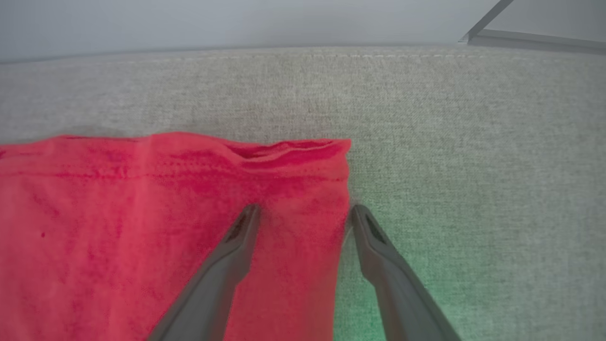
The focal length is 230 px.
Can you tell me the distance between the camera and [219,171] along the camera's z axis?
115 mm

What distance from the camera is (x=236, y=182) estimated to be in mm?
115
